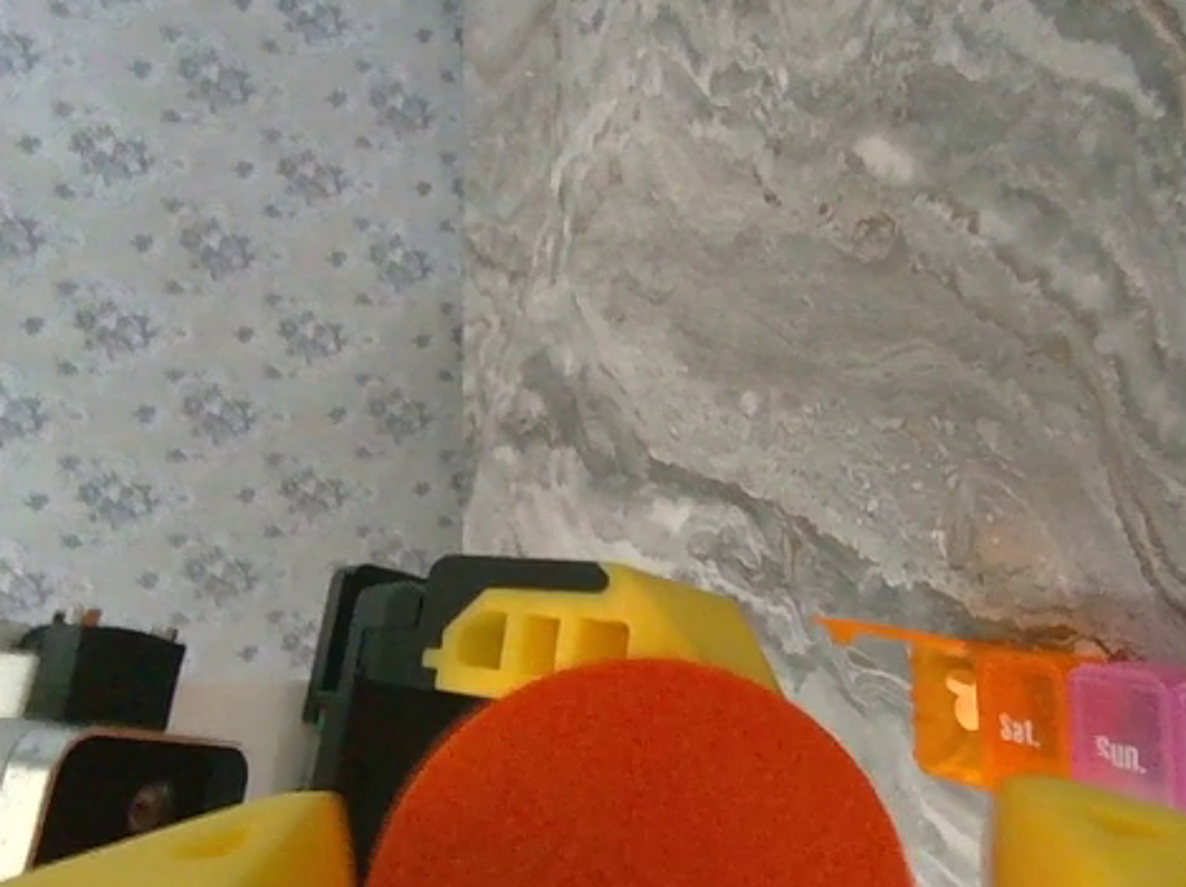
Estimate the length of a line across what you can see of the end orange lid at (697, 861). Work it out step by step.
Real size ≈ 4.6 cm
Endpoints: (372, 861), (904, 861)
Size in pixels = 904 - 372 = 532 px
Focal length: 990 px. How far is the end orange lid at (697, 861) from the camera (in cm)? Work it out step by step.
Depth = focal length × real size / size in pixels = 990 × 4.6 / 532 = 8.6 cm
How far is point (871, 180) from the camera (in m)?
0.34
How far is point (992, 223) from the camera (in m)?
0.29
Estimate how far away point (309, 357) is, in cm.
72.7
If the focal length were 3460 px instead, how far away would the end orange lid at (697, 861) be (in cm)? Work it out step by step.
Depth = focal length × real size / size in pixels = 3460 × 4.6 / 532 = 29.9 cm
